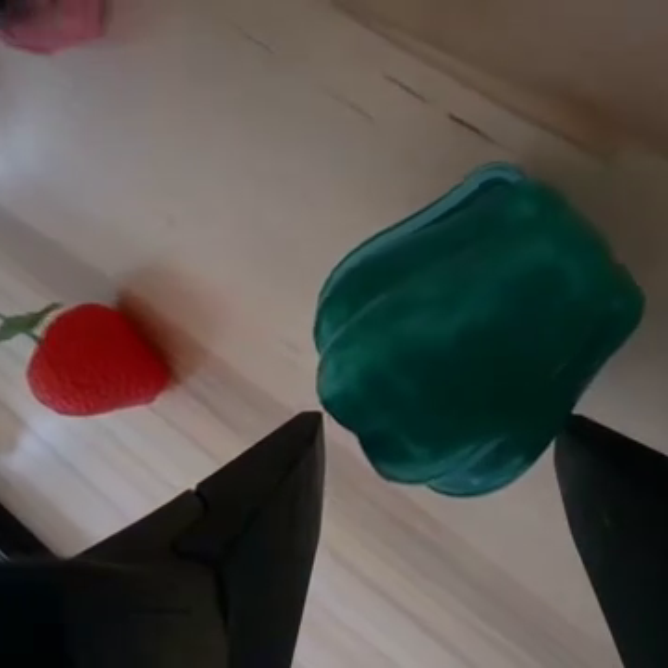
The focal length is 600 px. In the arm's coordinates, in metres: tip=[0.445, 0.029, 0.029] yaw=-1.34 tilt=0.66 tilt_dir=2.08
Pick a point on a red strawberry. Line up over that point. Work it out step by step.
Red strawberry: pixel (99, 372)
Spot straight below the gripper: (449, 444)
Error right in the picture ≈ -0.128 m
Error up in the picture ≈ -0.033 m, after correcting for the viewing angle (in raw pixels, the point is above the landing spot)
Picture right, in the arm's axes = (cos(yaw), sin(yaw)) = (cos(-1.34), sin(-1.34)) = (0.229, -0.973)
Picture up, in the arm's axes = (-sin(yaw), cos(yaw)) = (0.973, 0.229)
Move = error right · picture right + error up · picture up = -0.128 · (0.229, -0.973) + (-0.033) · (0.973, 0.229) = (-0.061, 0.117) m
New position = tip + move = (0.445, 0.029) + (-0.061, 0.117) = (0.384, 0.146) m
Length of the move = √((-0.061)² + 0.117²) = 0.132 m
Already lined up (within 0.02 m)? 0.132 ≥ 0.02, so no
